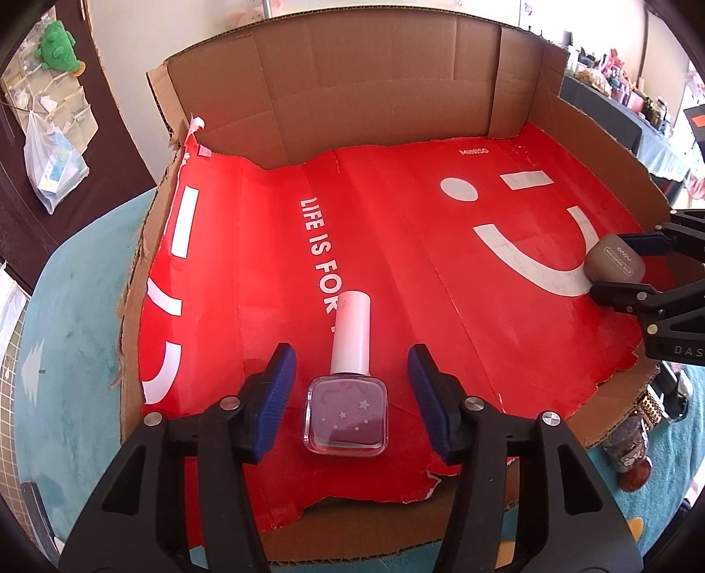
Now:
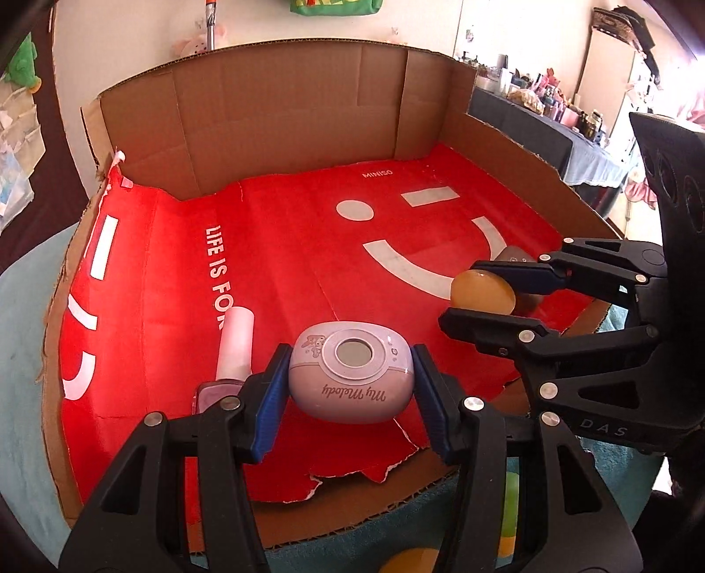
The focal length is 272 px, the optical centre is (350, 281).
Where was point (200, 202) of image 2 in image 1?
[289, 172]
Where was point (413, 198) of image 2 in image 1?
[512, 181]
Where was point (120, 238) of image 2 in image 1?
[202, 211]
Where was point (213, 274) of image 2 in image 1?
[314, 251]
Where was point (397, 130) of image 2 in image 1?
[491, 107]
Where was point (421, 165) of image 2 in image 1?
[514, 145]
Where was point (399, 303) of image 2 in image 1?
[512, 293]
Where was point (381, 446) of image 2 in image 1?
hidden
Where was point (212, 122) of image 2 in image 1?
[302, 88]
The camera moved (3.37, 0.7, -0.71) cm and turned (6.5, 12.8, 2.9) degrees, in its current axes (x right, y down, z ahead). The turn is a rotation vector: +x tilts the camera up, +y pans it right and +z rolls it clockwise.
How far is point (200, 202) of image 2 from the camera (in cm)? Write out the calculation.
In image 1: (289, 172)
Lens distortion: too large to triangulate
Estimated depth ~ 21.8 cm
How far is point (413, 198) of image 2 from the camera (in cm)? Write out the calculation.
In image 1: (512, 181)
Lens distortion: too large to triangulate
Estimated depth ~ 25.0 cm
